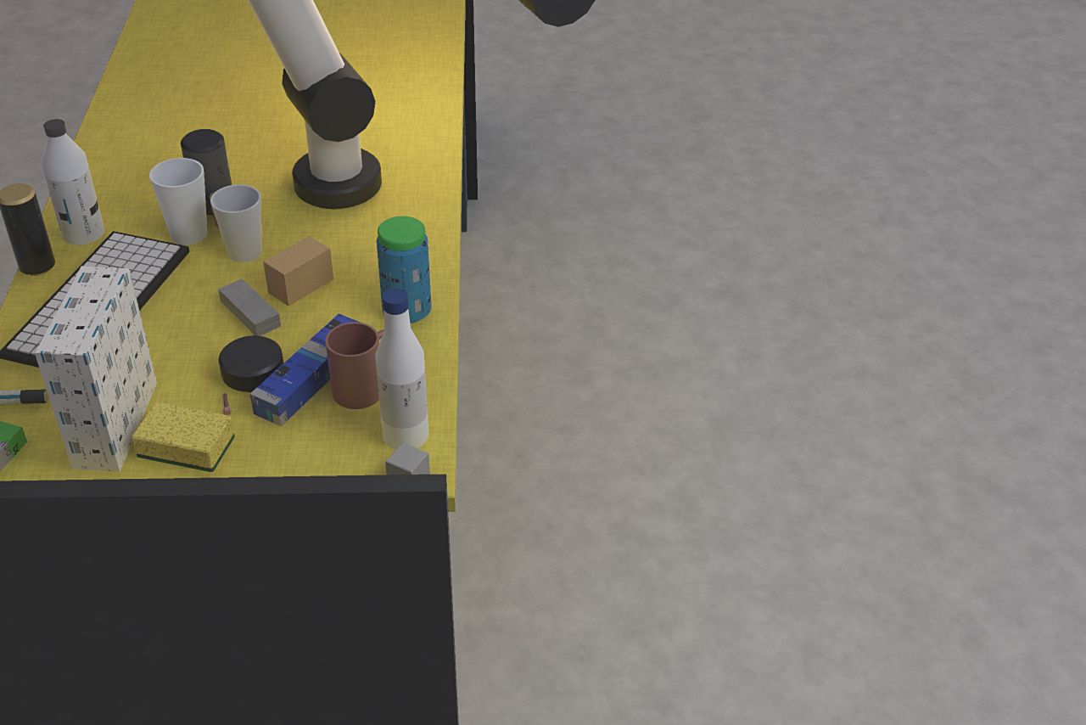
Tell me how far it is between the cup at 181,199 and the sponge at 183,436. Reply in plain English.
Answer:
About 0.46 meters.
Is it the point at 286,74 or the sponge at 183,436 that's closer to the camera? Reply in plain English.
Answer:
I'd say the sponge at 183,436.
Give me the range from the camera to the bottle at 400,376. Reply in plain English.
Answer:
The bottle at 400,376 sits about 1.60 meters away.
Depth estimate for the cup at 181,199, please. Reply in plain English.
Answer:
The camera is 1.94 meters from the cup at 181,199.
What distance is the point at 125,342 from the camera at? Reply in plain English.
Answer:
About 1.64 meters.
How far is the point at 176,247 from me, looking through this camera? Reply in plain English.
Answer:
About 1.97 meters from the camera.
